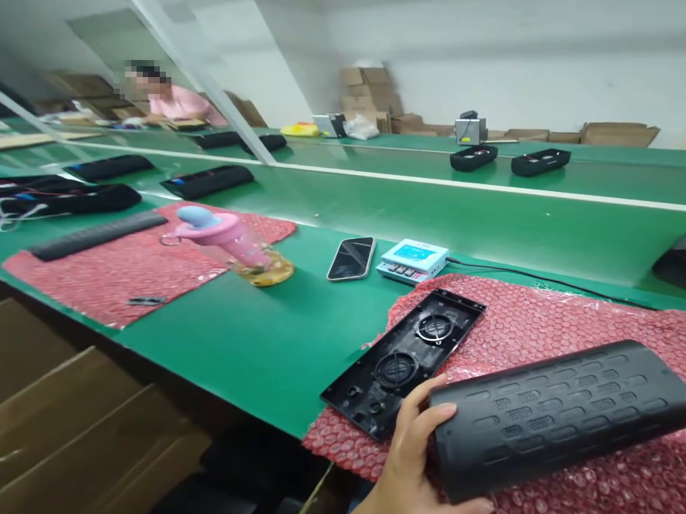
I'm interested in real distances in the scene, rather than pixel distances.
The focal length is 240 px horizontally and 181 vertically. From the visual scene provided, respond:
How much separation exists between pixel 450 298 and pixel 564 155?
87.1 cm

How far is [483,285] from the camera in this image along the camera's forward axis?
0.36 metres

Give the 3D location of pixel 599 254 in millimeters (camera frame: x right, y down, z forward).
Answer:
(519, -6, 356)

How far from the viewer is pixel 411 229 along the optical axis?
1.993 ft

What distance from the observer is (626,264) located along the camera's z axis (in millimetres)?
308

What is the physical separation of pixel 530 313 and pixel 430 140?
59.33 inches

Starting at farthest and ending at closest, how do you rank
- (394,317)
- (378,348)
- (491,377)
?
(394,317) → (378,348) → (491,377)

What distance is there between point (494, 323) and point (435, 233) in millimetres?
336

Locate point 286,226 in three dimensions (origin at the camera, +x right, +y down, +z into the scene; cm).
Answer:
(-12.1, -9.8, 75.1)

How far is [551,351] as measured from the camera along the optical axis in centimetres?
24.0

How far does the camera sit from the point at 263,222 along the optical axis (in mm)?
827

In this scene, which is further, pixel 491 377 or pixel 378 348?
pixel 378 348

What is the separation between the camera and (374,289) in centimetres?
49.2

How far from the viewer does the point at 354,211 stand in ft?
2.56

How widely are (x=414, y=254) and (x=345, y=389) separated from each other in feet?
0.88

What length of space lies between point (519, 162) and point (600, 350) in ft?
2.84

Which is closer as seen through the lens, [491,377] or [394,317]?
[491,377]

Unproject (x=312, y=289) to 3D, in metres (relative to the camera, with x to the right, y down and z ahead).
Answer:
(-0.048, 0.081, 0.547)

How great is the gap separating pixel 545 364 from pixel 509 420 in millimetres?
67

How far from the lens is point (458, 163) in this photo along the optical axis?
832 millimetres

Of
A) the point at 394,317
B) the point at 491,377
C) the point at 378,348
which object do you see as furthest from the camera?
the point at 394,317

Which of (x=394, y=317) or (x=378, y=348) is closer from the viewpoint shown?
(x=378, y=348)

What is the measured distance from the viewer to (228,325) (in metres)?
0.54
